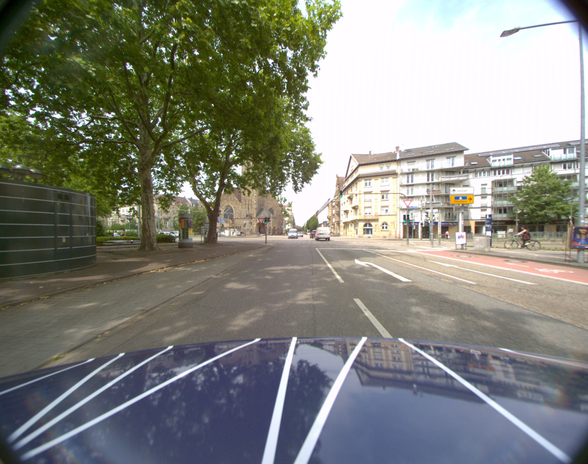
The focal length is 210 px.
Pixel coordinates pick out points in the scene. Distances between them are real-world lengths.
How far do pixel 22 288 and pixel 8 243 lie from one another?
1281 millimetres

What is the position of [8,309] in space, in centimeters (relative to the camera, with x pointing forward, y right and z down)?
(446, -619, 161)

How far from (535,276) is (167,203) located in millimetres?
29275

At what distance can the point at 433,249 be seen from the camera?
17.0m

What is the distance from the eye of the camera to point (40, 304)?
4851 mm

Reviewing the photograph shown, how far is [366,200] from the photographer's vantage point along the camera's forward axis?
51936 mm

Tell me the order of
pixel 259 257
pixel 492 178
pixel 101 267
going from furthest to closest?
pixel 492 178, pixel 259 257, pixel 101 267

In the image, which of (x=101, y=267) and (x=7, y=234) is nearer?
(x=7, y=234)

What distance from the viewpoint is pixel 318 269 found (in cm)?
870

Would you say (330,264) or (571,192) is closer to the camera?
(330,264)

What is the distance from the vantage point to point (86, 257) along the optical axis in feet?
24.7

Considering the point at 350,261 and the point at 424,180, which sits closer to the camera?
the point at 350,261

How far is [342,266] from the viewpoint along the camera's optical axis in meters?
9.53

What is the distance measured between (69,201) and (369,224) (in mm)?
51884

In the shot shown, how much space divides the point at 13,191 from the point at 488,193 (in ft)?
209

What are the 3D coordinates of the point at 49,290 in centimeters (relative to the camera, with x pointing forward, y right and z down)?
(568, -675, 154)

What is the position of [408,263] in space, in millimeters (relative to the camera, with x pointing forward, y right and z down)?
(10268, 5625, 1443)

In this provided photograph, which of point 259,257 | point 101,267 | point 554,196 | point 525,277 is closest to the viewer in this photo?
point 525,277

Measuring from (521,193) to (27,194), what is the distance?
65.9 m

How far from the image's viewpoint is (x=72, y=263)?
6939mm

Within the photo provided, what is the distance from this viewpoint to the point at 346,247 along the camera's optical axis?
747 inches

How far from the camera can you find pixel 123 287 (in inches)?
253

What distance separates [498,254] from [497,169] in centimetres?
4730
